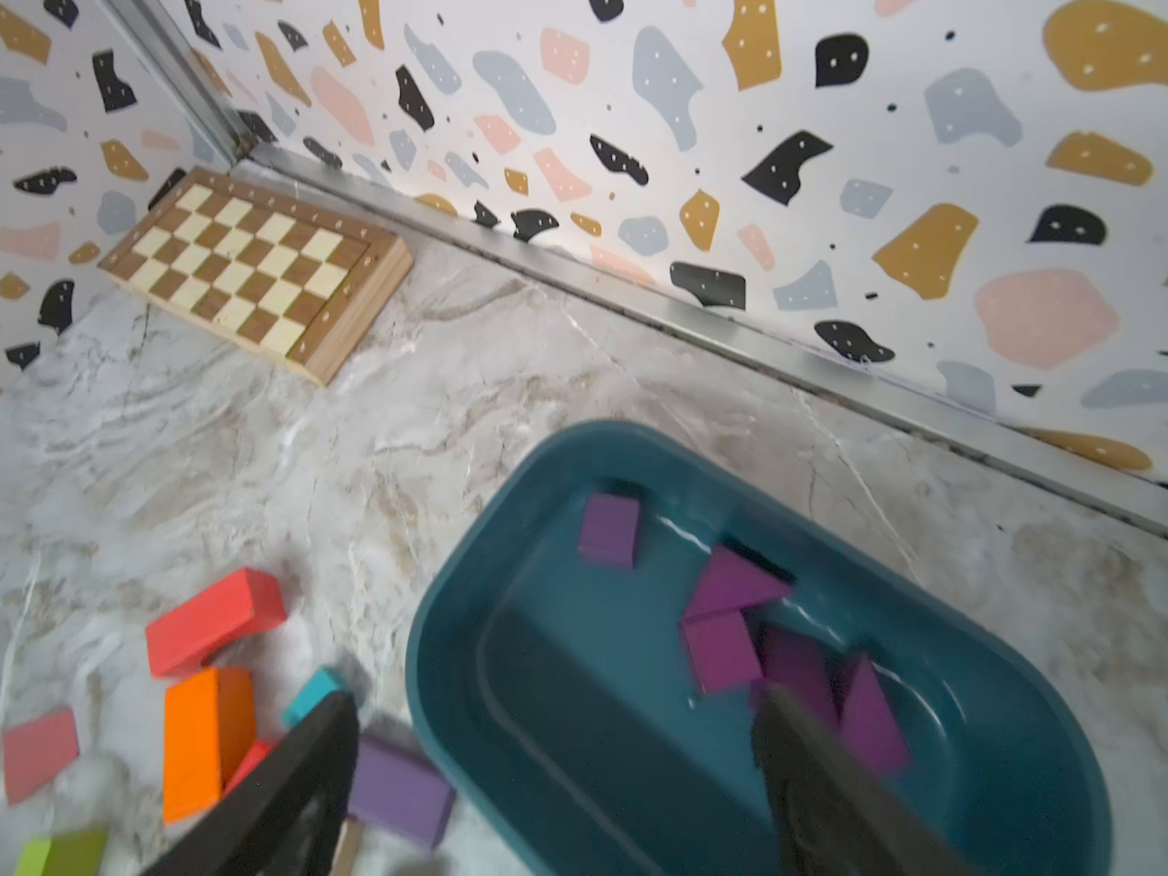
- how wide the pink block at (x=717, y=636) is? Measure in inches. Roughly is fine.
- 1 inch.
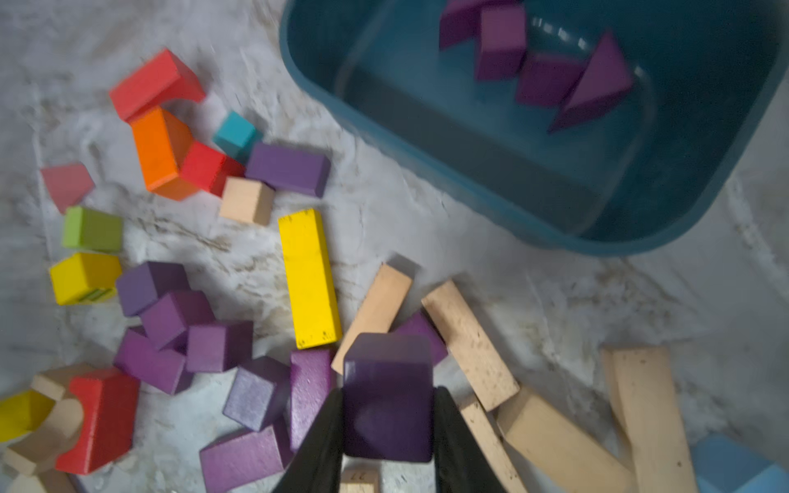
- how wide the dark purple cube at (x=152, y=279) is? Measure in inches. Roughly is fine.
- 1 inch.
